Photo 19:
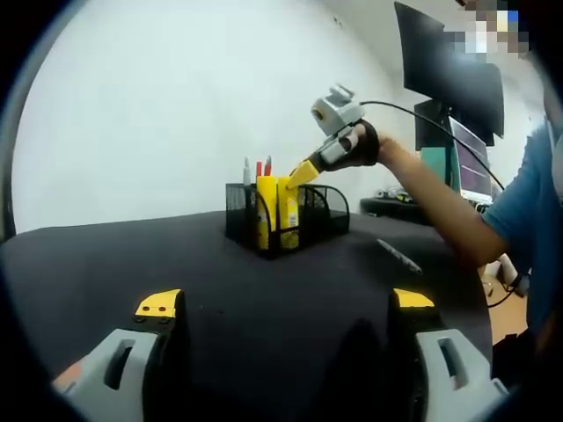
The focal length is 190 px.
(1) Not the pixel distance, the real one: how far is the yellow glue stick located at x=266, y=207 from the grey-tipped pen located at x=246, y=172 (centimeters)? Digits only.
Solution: 6.7
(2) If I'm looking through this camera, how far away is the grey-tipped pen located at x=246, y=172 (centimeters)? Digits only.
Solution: 28.2
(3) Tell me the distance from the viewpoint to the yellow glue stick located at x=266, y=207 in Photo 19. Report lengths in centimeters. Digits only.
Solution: 26.1
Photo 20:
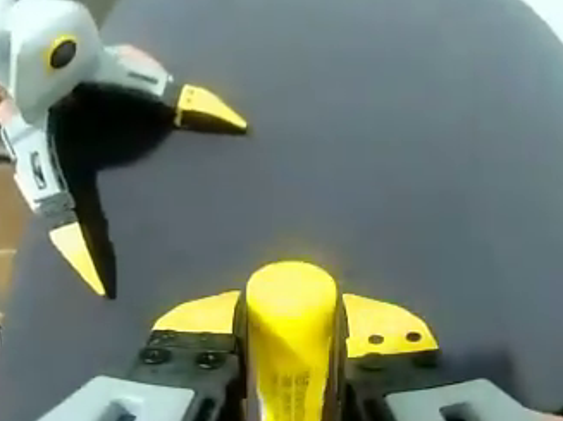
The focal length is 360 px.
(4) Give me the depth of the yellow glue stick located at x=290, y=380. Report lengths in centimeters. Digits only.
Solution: 12.4
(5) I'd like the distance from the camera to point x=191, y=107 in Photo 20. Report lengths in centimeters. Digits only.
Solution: 25.9
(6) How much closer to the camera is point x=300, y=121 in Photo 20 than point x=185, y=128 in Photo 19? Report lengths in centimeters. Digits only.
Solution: 19.2
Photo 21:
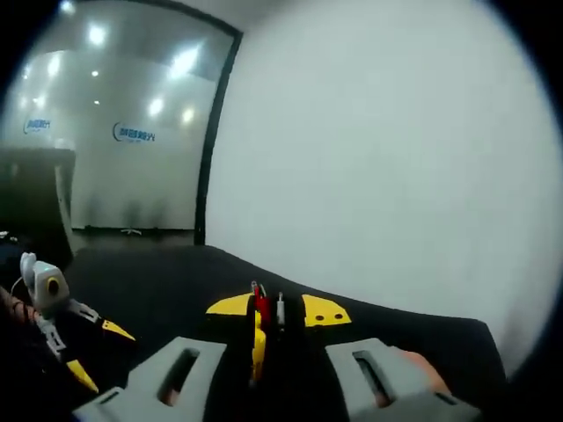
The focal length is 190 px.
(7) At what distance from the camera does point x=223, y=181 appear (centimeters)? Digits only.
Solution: 87.1
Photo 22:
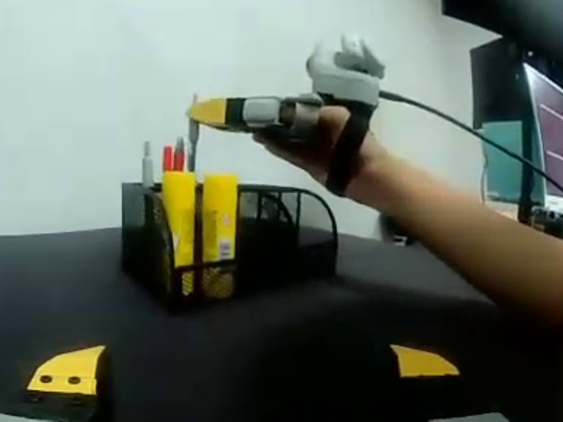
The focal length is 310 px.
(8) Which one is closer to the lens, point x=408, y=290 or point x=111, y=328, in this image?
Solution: point x=111, y=328
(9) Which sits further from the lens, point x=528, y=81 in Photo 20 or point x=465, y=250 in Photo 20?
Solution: point x=528, y=81 in Photo 20
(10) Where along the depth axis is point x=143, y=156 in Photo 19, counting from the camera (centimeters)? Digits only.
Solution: 41.0
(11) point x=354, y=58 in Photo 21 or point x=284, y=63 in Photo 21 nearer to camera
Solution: point x=354, y=58 in Photo 21
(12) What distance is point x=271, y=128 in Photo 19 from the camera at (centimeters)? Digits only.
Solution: 69.6
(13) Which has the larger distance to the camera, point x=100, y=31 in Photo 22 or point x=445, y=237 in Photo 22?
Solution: point x=100, y=31 in Photo 22
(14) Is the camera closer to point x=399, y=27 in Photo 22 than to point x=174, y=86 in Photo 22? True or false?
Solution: False.
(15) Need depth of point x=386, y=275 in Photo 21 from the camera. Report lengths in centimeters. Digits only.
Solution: 40.2
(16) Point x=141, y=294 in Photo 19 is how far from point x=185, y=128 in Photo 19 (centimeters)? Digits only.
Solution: 52.0
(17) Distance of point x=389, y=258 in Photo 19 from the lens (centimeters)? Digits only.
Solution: 24.6
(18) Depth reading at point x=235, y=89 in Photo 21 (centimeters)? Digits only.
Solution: 87.6
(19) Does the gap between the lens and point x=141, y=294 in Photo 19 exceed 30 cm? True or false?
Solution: False.
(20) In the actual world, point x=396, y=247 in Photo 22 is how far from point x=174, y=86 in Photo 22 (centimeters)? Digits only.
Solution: 56.6
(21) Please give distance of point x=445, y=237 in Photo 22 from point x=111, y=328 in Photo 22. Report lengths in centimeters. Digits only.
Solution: 28.1
